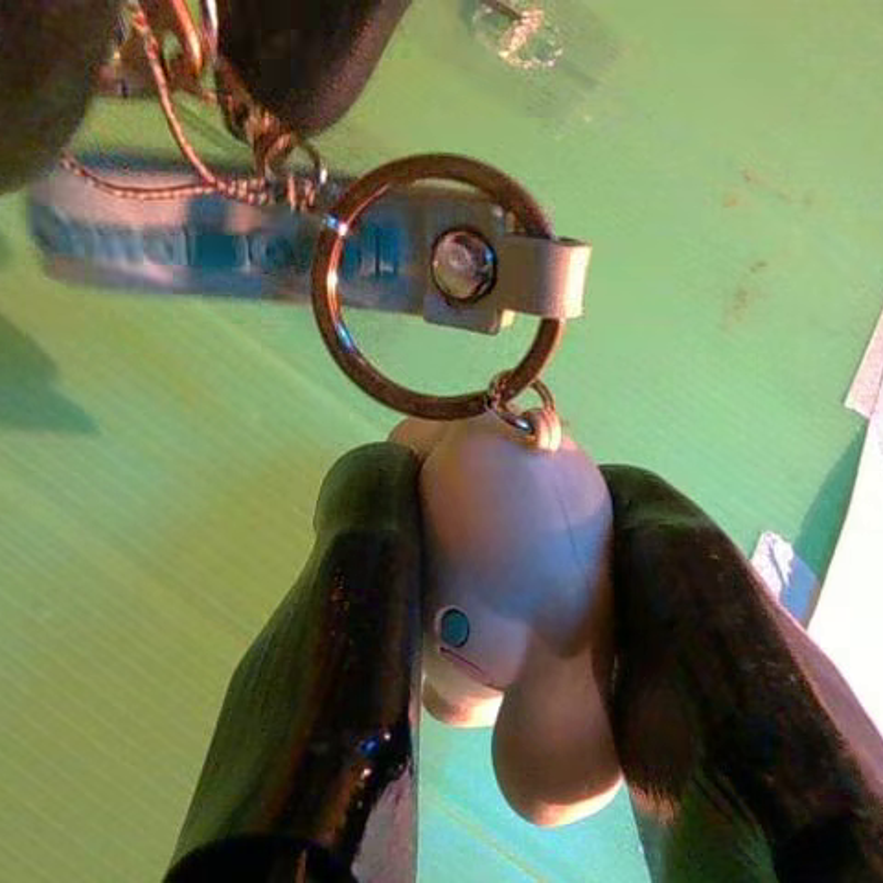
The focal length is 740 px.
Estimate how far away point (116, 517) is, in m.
0.144
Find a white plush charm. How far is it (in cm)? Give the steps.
Pixel: (517, 516)
Opposite edges: (495, 417), (543, 824)
Size in the image = √((543 − 495)² + (824 − 417)²) = 410 px
True size ≈ 4.6 cm
Depth = focal length × true size ÷ size in the image = 740 × 4.6 ÷ 410 = 8.3 cm
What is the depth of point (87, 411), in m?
0.151
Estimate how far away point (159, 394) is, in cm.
15.5
